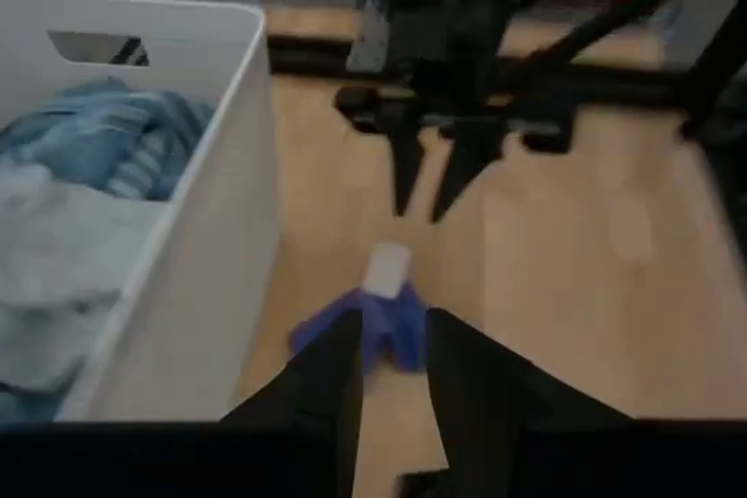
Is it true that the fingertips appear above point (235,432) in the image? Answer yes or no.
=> Yes.
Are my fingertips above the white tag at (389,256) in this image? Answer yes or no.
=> No.
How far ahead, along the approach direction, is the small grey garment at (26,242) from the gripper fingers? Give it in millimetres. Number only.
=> 135
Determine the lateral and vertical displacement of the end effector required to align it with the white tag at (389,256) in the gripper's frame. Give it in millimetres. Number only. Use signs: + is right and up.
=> [21, -91]
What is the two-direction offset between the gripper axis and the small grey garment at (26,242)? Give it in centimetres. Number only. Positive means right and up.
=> [-19.2, -2.2]
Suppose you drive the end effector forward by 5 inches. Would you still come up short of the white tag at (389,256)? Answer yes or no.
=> Yes.
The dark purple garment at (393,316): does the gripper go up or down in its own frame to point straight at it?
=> down
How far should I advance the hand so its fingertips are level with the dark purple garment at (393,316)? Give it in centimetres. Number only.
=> 24.4
